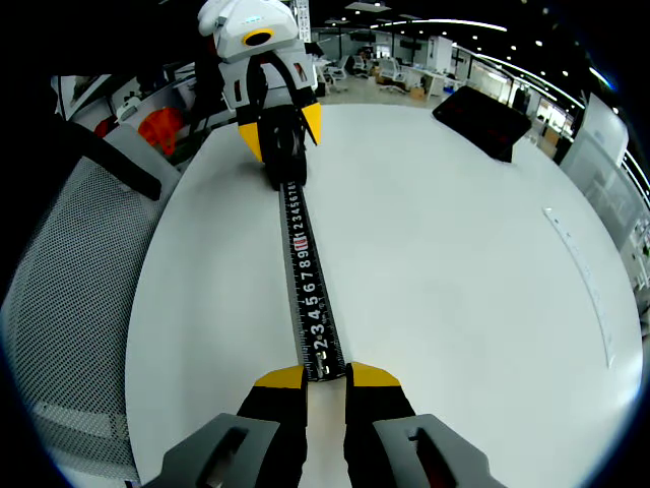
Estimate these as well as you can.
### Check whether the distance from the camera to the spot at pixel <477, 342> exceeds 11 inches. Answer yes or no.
no

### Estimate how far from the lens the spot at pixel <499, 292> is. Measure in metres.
Approximately 0.149 metres.

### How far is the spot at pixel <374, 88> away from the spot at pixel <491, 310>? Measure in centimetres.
That's roughly 425.5 centimetres.

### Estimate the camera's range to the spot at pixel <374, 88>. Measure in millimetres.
2949 millimetres.

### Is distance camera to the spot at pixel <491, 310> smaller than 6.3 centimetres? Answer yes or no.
no

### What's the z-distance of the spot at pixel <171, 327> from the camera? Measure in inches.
About 5.6 inches.

